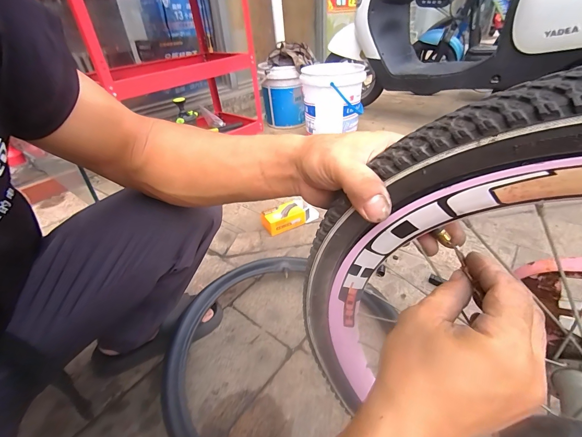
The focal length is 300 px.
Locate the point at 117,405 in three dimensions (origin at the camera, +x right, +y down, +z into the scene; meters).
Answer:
(-0.317, 0.342, 0.542)

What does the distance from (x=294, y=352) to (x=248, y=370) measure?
9.5cm

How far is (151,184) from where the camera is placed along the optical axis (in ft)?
1.04

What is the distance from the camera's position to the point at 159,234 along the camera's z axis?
39.4cm

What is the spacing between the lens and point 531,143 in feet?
0.50

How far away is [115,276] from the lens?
380mm

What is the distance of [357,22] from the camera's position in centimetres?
144.8

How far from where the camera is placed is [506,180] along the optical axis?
17.2 cm

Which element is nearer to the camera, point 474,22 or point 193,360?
point 193,360

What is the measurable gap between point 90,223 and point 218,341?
36.7 centimetres

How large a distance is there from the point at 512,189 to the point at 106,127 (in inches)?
12.83

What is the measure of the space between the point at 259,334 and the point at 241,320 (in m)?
0.06

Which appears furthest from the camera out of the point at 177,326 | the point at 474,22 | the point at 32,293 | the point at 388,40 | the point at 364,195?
the point at 474,22

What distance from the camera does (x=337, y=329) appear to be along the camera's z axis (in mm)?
323

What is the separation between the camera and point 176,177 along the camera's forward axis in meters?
0.31

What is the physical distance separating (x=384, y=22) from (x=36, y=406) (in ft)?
5.56

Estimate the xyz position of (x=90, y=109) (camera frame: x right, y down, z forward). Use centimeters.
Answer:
(-17.5, -9.5, 25.7)

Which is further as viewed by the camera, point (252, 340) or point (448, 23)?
point (448, 23)

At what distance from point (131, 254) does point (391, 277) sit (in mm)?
586

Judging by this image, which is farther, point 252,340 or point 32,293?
point 252,340

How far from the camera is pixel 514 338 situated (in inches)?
6.05

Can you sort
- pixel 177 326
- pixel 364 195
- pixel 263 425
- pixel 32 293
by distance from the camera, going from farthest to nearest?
pixel 177 326 > pixel 263 425 > pixel 32 293 > pixel 364 195

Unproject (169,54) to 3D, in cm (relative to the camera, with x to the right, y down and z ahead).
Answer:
(-58.7, -79.3, 142.5)
